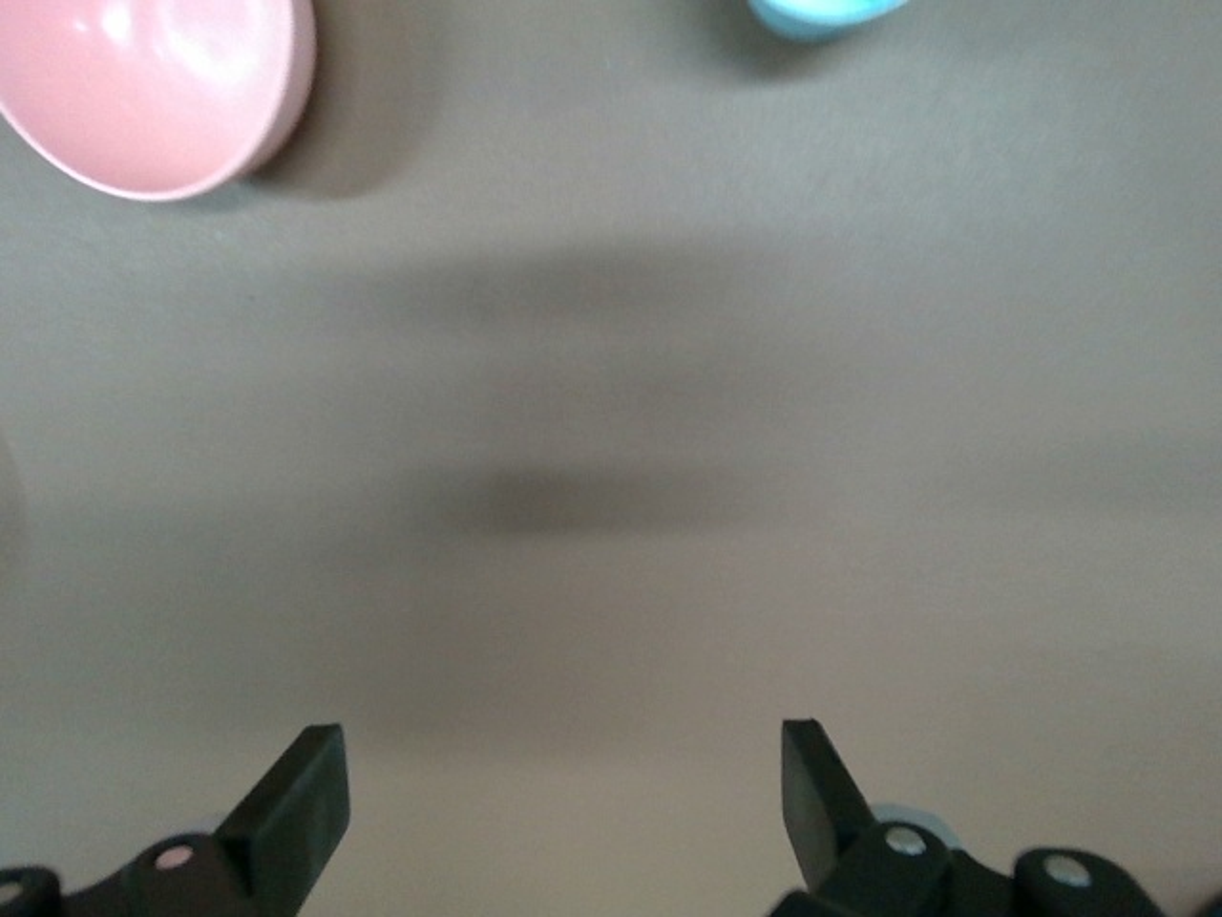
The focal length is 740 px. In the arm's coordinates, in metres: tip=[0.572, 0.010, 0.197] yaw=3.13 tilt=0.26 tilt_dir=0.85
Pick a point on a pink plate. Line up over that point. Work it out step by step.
Pink plate: pixel (155, 100)
Spot straight below the gripper: (660, 458)
Offset right in the image ≈ -0.219 m
Offset up in the image ≈ 0.160 m
Image right, in the arm's axes = (cos(yaw), sin(yaw)) = (cos(3.13), sin(3.13)) = (-1.000, 0.012)
Image up, in the arm's axes = (-sin(yaw), cos(yaw)) = (-0.012, -1.000)
Move = offset right · image right + offset up · image up = -0.219 · (-1.000, 0.012) + 0.160 · (-0.012, -1.000) = (0.217, -0.163) m
Target = tip + move = (0.572, 0.010) + (0.217, -0.163) = (0.789, -0.153) m
Distance to move = √(0.217² + (-0.163)²) = 0.271 m
Lined up already (within 0.02 m)? 0.271 ≥ 0.02, so no
